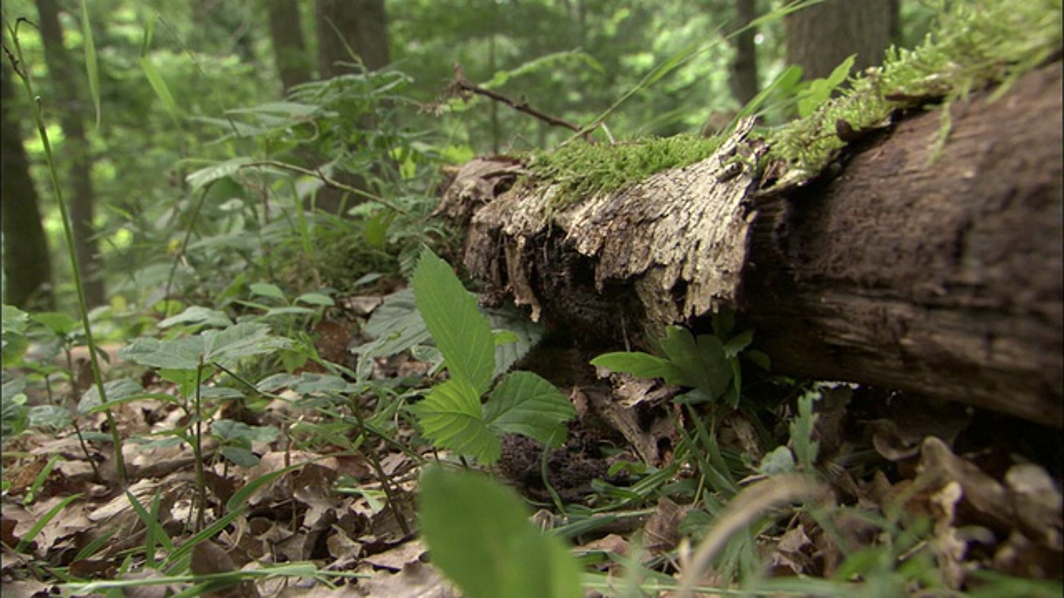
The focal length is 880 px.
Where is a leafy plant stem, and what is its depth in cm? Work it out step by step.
Position in the image: (200, 449)
Endpoints: (200, 357), (200, 529)
Size in the image = 529 - 357 = 172 px
Real size ~ 13.2 cm
Depth = focal length * real size / size in the image = 880 * 13.2 / 172 = 67.5 cm
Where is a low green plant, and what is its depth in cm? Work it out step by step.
Position in the image: (477, 376)
Endpoints: (418, 263), (547, 446)
Size in the image = sqrt((547 - 418)**2 + (446 - 263)**2) = 224 px
Real size ~ 14.9 cm
Depth = focal length * real size / size in the image = 880 * 14.9 / 224 = 58.5 cm
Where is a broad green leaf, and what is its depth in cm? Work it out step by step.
Position in the image: (454, 321)
Endpoints: (421, 254), (486, 391)
Size in the image = sqrt((486 - 421)**2 + (391 - 254)**2) = 152 px
Real size ~ 9.9 cm
Depth = focal length * real size / size in the image = 880 * 9.9 / 152 = 57.3 cm
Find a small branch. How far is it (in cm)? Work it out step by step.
Position in the image: (521, 107)
Endpoints: (451, 82), (591, 138)
Size in the image = sqrt((591 - 451)**2 + (138 - 82)**2) = 151 px
Real size ~ 18.5 cm
Depth = focal length * real size / size in the image = 880 * 18.5 / 151 = 107.8 cm
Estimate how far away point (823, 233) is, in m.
0.510
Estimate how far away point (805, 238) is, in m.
0.521
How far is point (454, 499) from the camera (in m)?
0.390
